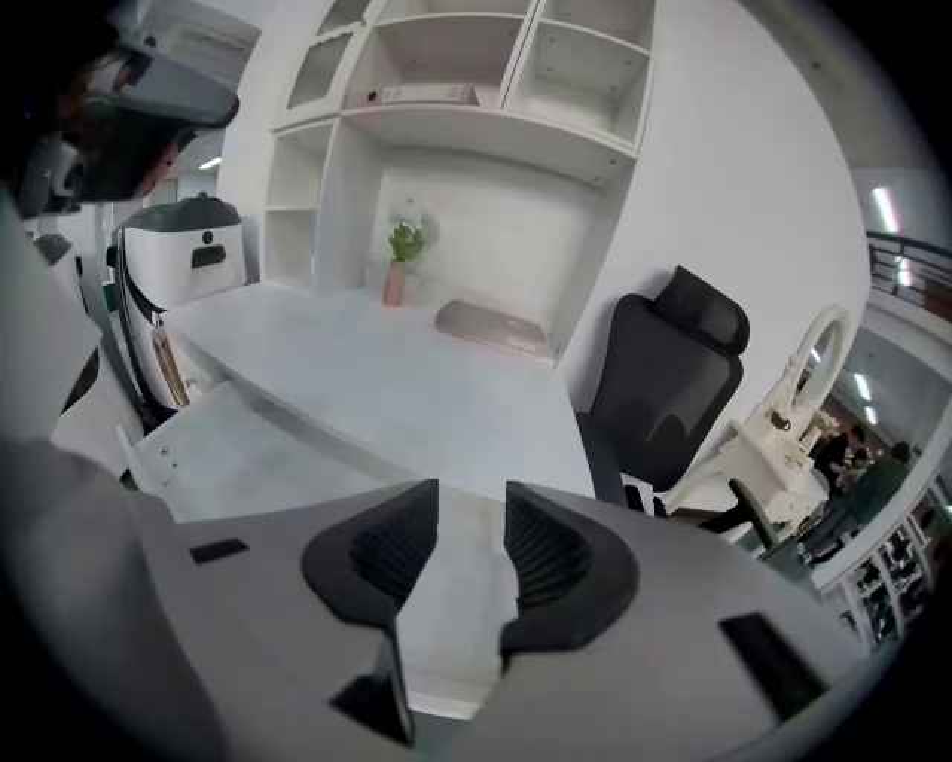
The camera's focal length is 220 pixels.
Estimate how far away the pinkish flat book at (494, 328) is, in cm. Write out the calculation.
Physical size ≈ 28.9 cm
Opposite edges: (438, 313), (550, 343)
Size in the image = √((550 − 438)² + (343 − 313)²) = 116 px
Distance = focal length × physical size ÷ size in the image = 220 × 28.9 ÷ 116 = 54.8 cm
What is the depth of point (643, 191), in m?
0.46
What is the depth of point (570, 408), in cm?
40.9
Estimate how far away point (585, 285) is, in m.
0.49
